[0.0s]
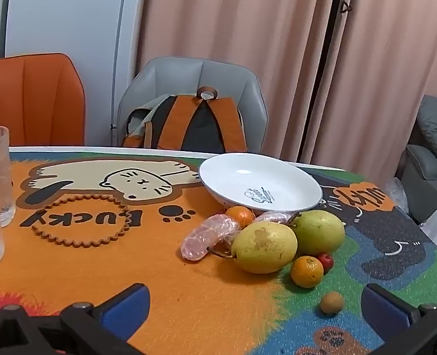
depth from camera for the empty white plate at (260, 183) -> 22.7 in
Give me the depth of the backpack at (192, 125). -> 35.8 in
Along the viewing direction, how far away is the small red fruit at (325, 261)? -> 14.9 in
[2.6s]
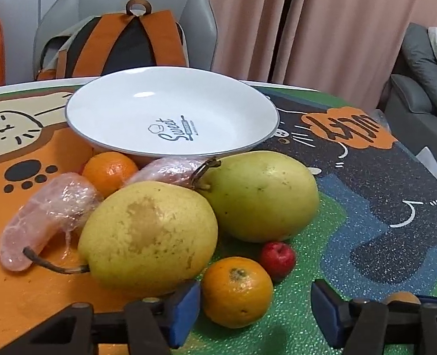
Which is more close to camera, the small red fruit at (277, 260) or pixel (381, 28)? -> The small red fruit at (277, 260)
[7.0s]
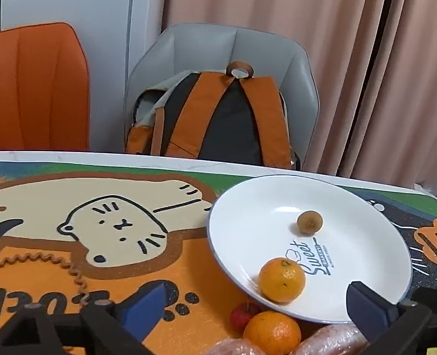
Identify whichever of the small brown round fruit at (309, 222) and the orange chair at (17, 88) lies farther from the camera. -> The orange chair
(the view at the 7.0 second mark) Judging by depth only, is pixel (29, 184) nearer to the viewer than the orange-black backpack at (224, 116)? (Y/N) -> Y
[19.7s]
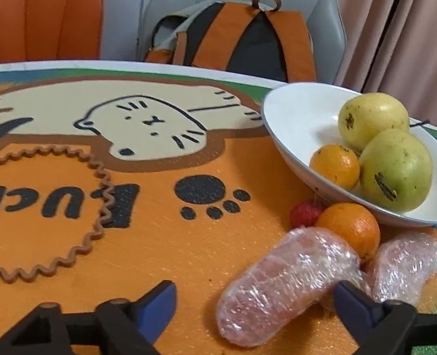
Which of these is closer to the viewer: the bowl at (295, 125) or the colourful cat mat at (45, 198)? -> The colourful cat mat
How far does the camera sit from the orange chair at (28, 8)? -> 27.6 in
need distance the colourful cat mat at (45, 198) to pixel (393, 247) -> 9.3 in
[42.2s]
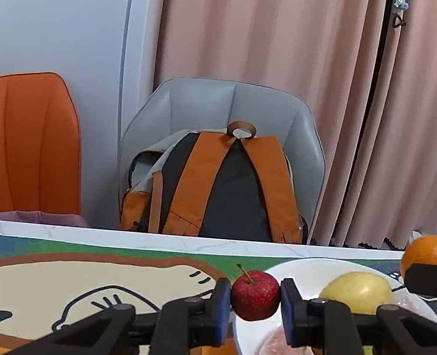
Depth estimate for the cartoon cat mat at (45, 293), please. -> 11.0 in
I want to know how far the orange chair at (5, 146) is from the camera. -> 30.3 in
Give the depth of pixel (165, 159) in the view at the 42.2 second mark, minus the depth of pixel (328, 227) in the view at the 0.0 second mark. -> 11.1 in
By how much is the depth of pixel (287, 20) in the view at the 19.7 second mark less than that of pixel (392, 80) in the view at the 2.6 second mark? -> 45.0 in
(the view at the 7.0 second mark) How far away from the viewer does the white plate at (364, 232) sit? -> 12.9 in
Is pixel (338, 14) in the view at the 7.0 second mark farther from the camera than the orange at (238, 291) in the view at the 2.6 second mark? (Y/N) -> Y
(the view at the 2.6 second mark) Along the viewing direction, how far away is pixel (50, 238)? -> 6.9 in
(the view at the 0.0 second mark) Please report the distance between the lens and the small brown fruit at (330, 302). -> 12.3 in
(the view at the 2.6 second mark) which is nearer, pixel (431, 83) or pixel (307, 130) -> Pixel (307, 130)
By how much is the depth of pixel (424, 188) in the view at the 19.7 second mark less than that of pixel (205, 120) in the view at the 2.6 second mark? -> 6.0 in
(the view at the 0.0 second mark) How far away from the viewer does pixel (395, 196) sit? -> 77.0 in
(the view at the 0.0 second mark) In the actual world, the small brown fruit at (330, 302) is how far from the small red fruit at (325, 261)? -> 2.9 in
